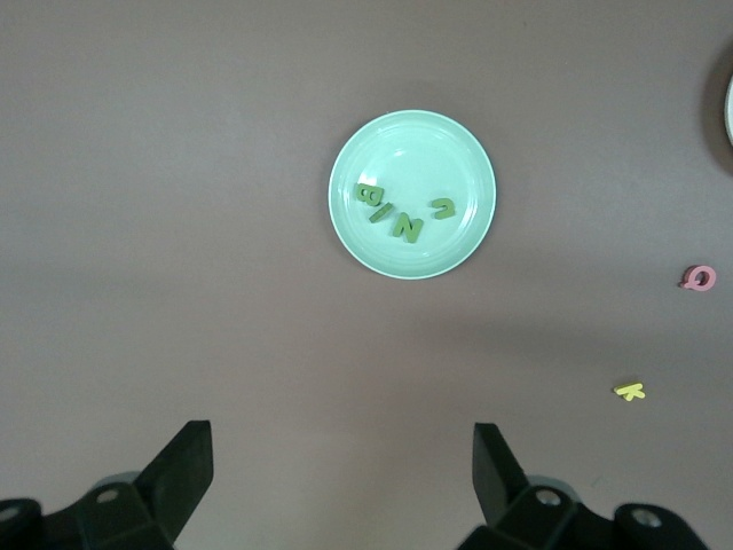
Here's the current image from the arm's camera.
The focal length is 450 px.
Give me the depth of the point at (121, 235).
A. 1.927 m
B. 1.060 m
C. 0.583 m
C
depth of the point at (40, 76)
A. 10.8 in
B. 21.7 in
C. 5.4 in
B
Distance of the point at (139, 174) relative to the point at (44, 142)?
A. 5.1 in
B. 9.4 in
A
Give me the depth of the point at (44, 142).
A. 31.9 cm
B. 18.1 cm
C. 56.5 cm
C
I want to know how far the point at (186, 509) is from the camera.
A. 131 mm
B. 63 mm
A
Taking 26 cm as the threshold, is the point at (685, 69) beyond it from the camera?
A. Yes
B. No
A
